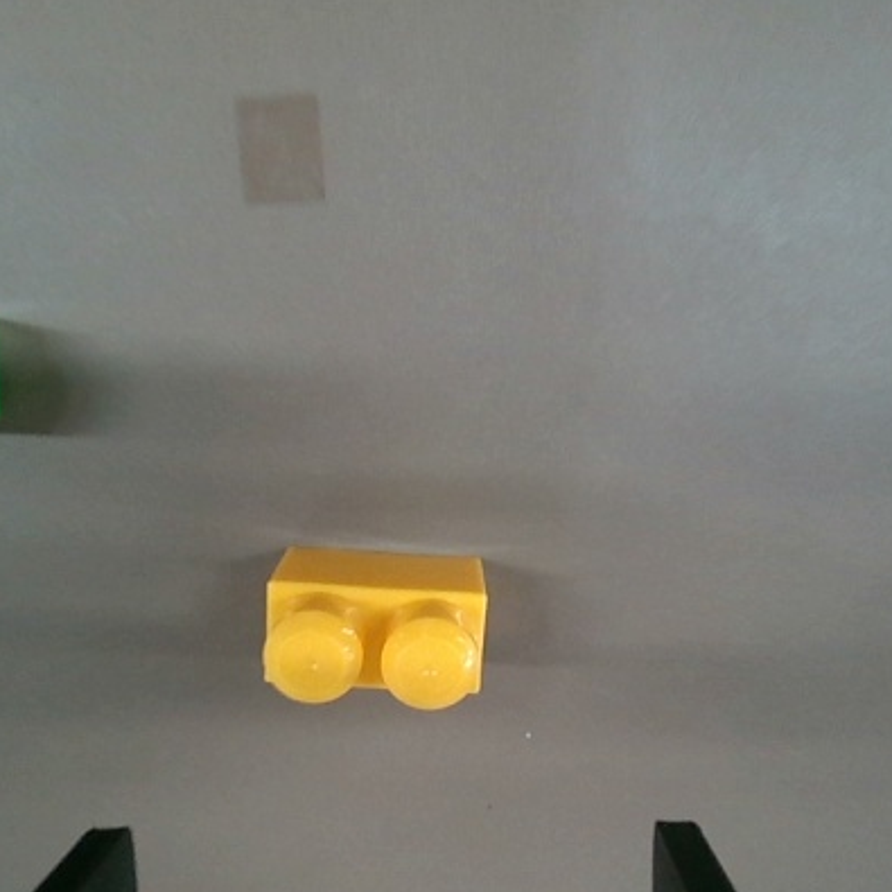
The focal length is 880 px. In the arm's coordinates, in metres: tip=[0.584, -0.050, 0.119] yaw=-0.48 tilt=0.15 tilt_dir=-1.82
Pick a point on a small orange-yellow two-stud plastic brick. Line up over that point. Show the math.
Small orange-yellow two-stud plastic brick: at (369, 619)
Where the gripper would land: (406, 678)
Error right in the image ~ -0.010 m
Error up in the image ~ 0.011 m
Image right, in the arm's axes = (cos(yaw), sin(yaw)) = (cos(-0.48), sin(-0.48)) = (0.887, -0.462)
Image up, in the arm's axes = (-sin(yaw), cos(yaw)) = (0.462, 0.887)
Move = error right * image right + error up * image up = -0.010 * (0.887, -0.462) + 0.011 * (0.462, 0.887) = (-0.004, 0.014) m
Goal = tip + move = (0.584, -0.050) + (-0.004, 0.014) = (0.580, -0.036) m
Length of the move = sqrt((-0.004)**2 + 0.014**2) = 0.015 m
Lined up already (within 0.02 m)? 0.015 < 0.02, so yes
